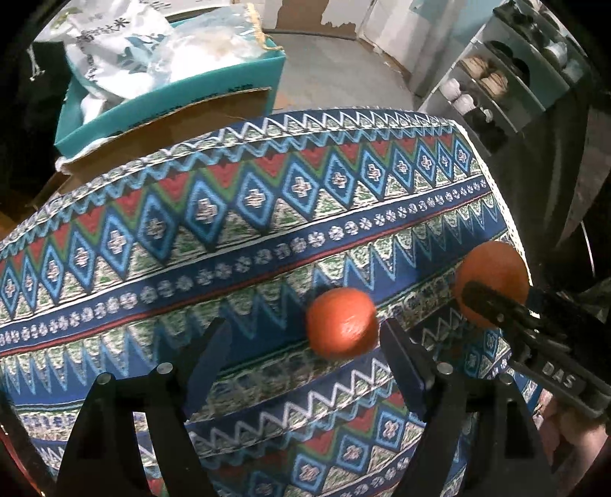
Q1. Is the spot at [179, 124] nearer than 10 cm to the camera or not?
A1. No

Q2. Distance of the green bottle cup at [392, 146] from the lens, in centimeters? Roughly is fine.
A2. Green bottle cup not visible

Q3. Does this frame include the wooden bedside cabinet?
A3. No

Q4. Locate a tangerine with one point.
A4. [341, 323]

Q5. How much is the distance from the spot at [324, 187] to the spot at [303, 338], in centimeters? Roughly is fine.
A5. 11 cm

